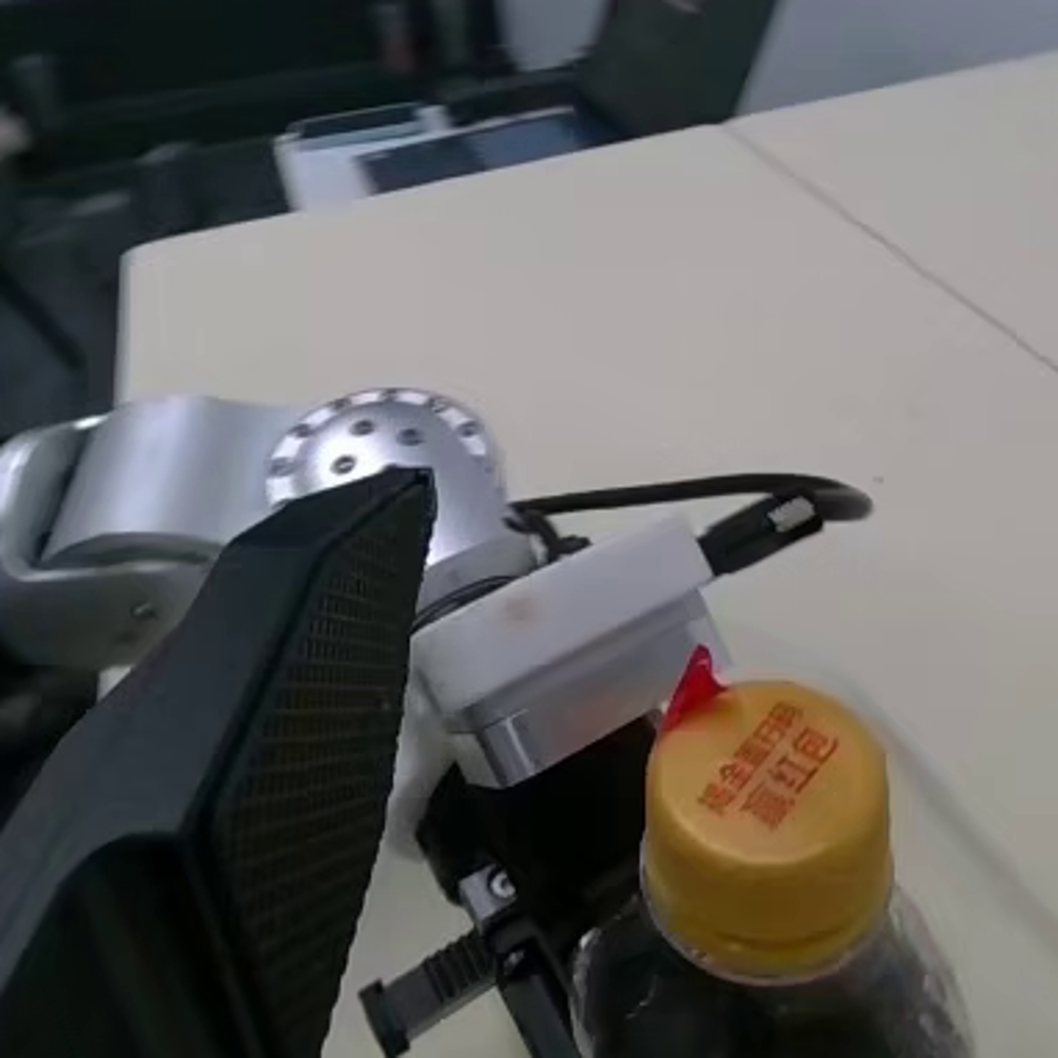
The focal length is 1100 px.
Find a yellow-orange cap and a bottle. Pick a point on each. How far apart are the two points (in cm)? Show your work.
Yellow-orange cap: pixel (768, 876), depth ~ 11.7 cm
Bottle: pixel (768, 945), depth ~ 12.1 cm
Difference in the image plane ~ 1.0 cm
Depth difference = 12.1 - 11.7 = 0.4 cm
Distance = sqrt(difference in the image plane**2 + depth difference**2) = sqrt(1.0**2 + 0.4**2) = 1.1 cm
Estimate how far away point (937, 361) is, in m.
0.502
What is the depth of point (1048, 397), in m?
0.472
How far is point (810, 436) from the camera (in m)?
0.460
